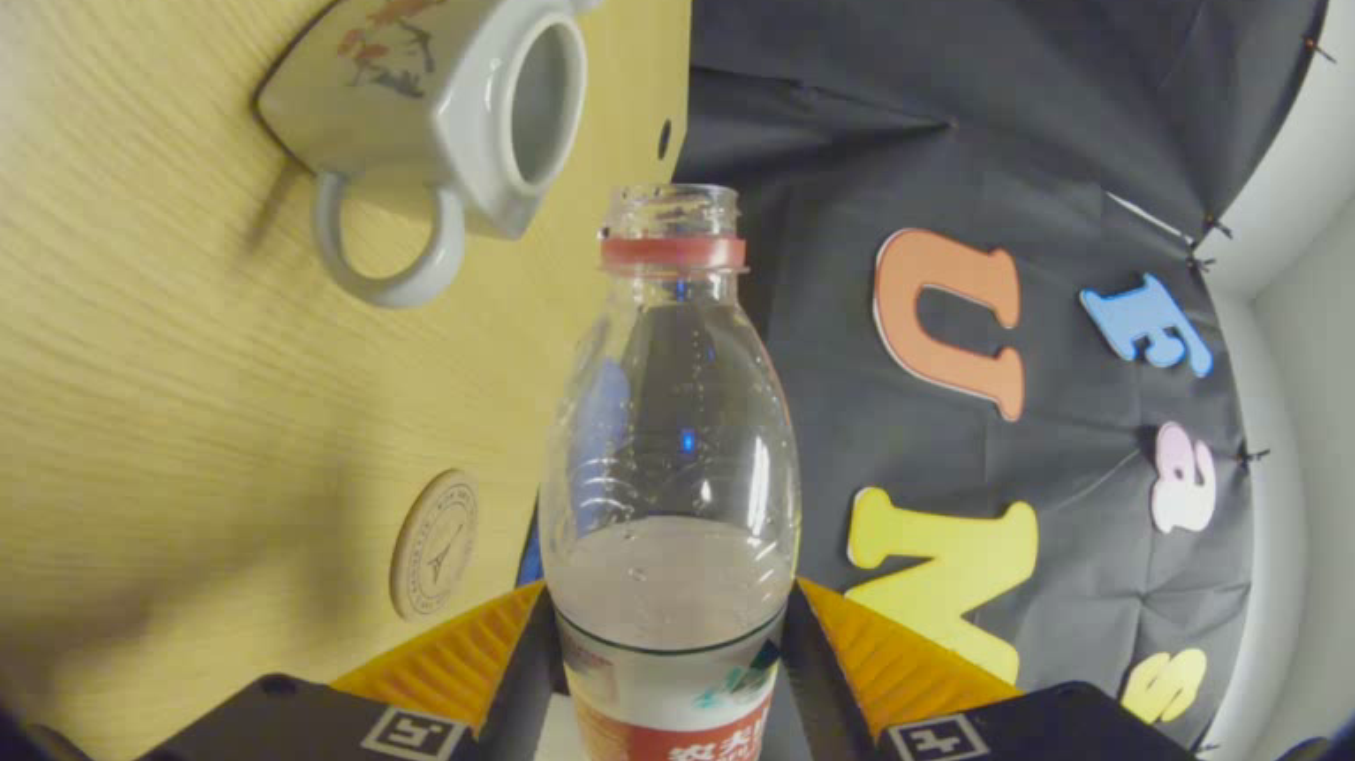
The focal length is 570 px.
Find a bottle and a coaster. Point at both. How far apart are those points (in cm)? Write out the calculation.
Bottle: pixel (665, 509), depth ≈ 11.2 cm
Coaster: pixel (444, 514), depth ≈ 40.5 cm
Offset in the image plane ≈ 22.3 cm
Depth offset = 40.5 - 11.2 = 29.3 cm
Straight-line distance = √(offset in the image plane² + depth offset²) = √(22.3² + 29.3²) = 36.8 cm
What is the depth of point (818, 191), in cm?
93.6
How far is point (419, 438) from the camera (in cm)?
37.0
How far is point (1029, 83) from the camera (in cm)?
83.3
